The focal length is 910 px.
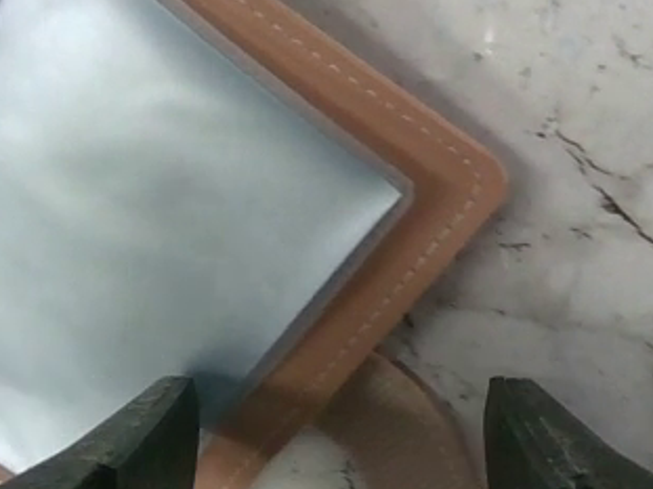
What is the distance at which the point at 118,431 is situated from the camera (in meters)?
0.116

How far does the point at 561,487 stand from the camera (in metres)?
0.094

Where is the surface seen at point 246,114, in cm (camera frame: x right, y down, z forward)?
(-1.1, -1.7, 12.5)

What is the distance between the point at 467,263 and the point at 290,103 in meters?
0.041

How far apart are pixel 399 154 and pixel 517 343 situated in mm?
40

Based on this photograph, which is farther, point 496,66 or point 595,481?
point 496,66

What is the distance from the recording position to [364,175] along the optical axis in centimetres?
12.4

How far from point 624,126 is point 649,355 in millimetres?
36

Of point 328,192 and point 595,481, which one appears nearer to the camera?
point 595,481

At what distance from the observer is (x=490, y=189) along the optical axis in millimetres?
128

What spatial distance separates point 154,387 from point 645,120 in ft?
0.269

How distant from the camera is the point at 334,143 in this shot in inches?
4.88

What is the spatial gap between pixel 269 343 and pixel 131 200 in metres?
0.029

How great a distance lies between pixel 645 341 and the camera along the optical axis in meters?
0.138

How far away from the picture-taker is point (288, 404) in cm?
14.6

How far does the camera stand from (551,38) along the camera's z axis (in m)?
0.130

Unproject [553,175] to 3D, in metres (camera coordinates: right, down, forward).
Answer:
(0.034, -0.010, 0.136)

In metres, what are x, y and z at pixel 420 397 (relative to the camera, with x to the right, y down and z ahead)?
(0.016, 0.026, 0.153)

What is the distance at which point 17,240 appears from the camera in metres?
0.140

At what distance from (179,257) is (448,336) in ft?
0.152
